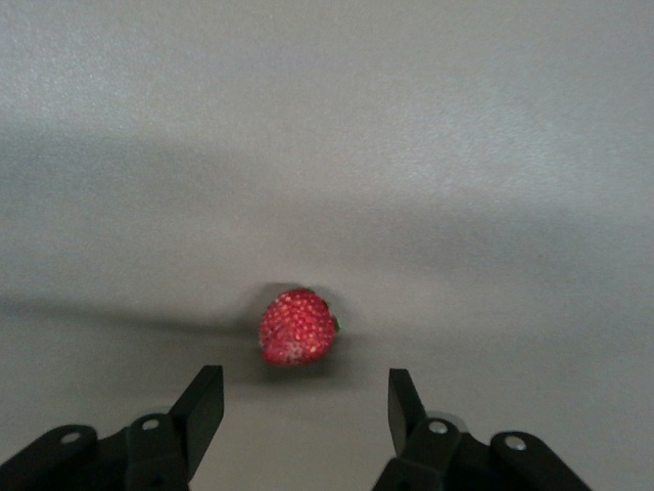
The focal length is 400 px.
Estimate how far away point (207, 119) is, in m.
0.15
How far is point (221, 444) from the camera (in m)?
0.18
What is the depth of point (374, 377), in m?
0.18
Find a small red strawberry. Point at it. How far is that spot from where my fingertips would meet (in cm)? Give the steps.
Where the fingertips would meet: at (305, 399), depth ≈ 16.4 cm
Small red strawberry: at (298, 327), depth ≈ 15.9 cm
Forward = object depth - fingertip depth = 15.9 - 16.4 = -0.5 cm
Right of the fingertips ≈ -0.2 cm
Down from the fingertips ≈ -3.1 cm
Total distance = sqrt(forward^2 + right^2 + down^2) = sqrt((-0.5)^2 + (-0.2)^2 + (-3.1)^2) = 3.1 cm
